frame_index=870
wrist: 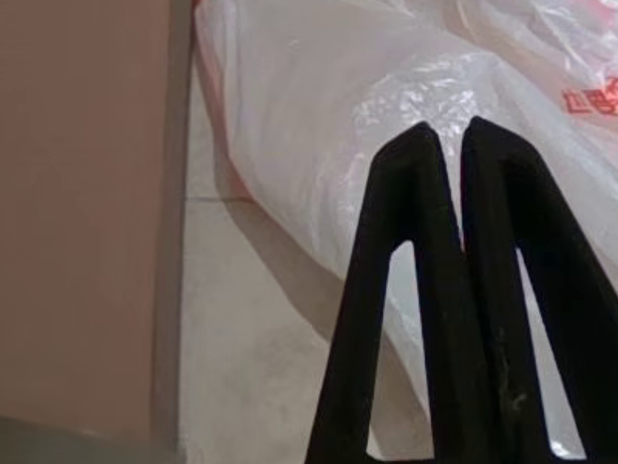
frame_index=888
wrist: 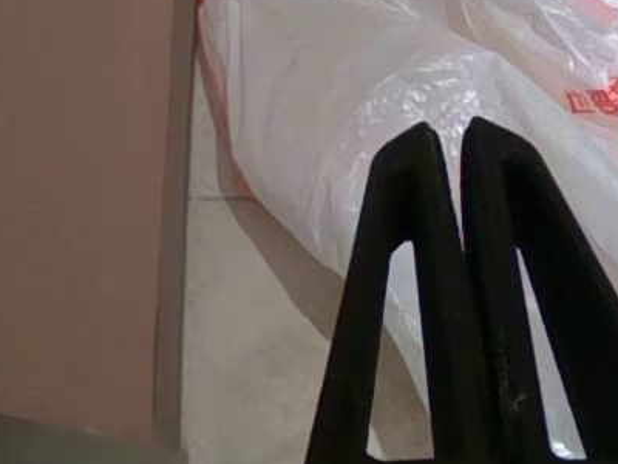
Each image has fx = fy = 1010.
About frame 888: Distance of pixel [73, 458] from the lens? approx. 17.5 inches
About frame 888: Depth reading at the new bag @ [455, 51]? approx. 24.7 inches
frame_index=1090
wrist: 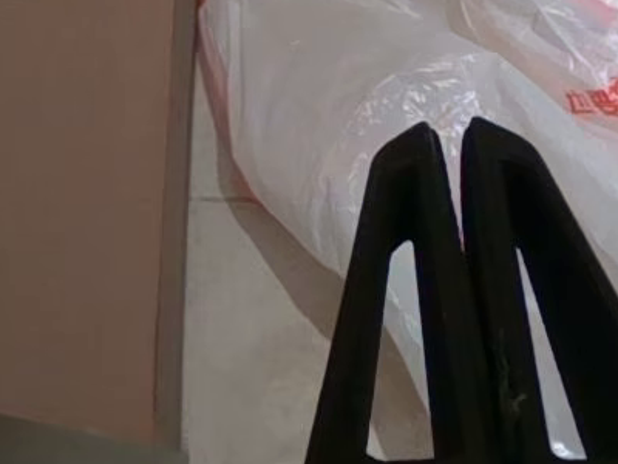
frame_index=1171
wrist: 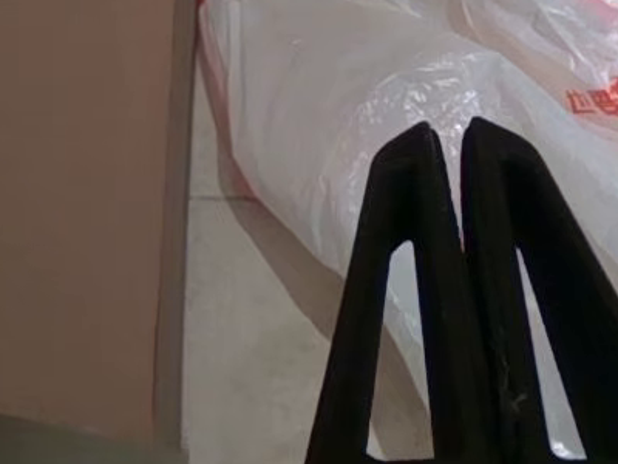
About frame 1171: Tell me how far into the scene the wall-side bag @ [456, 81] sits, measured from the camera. approx. 24.2 inches
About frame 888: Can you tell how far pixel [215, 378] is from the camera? approx. 25.4 inches
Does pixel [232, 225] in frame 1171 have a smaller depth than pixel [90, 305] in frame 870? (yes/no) no
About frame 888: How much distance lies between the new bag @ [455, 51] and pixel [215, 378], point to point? approx. 10.0 inches
